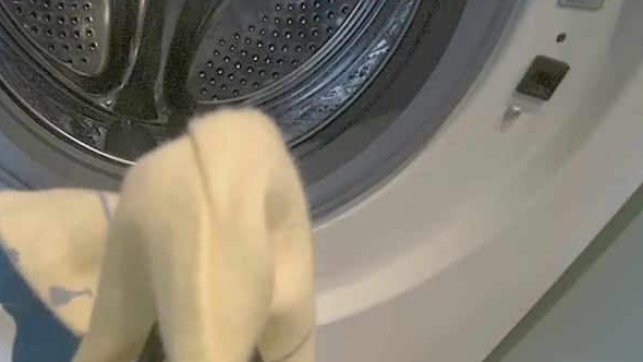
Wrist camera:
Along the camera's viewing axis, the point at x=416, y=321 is 41.2 cm out.
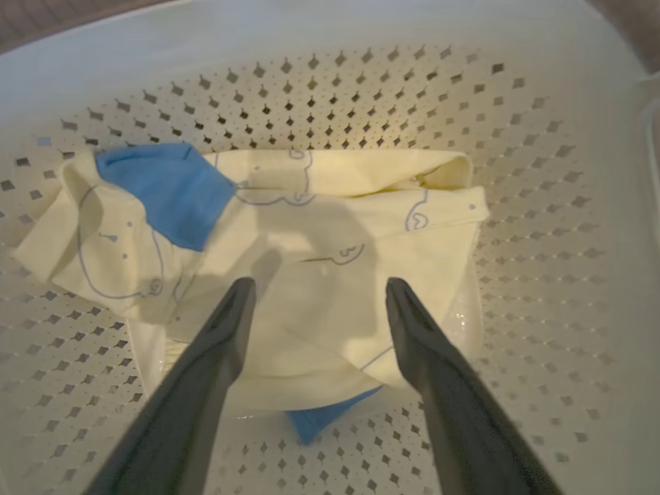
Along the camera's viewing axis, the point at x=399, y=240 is 21.1 cm out.
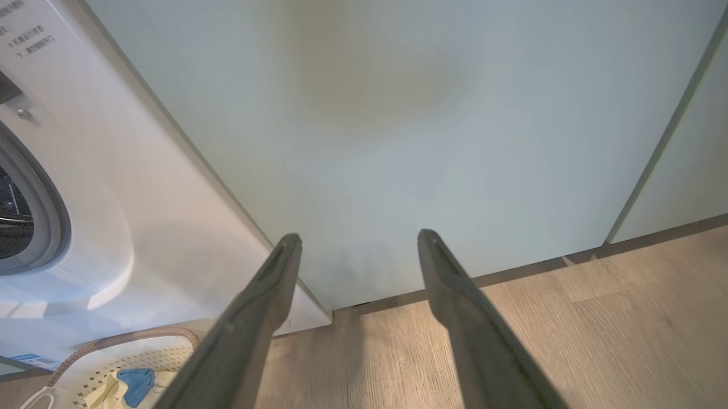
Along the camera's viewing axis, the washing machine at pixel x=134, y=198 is 23.7 cm out.
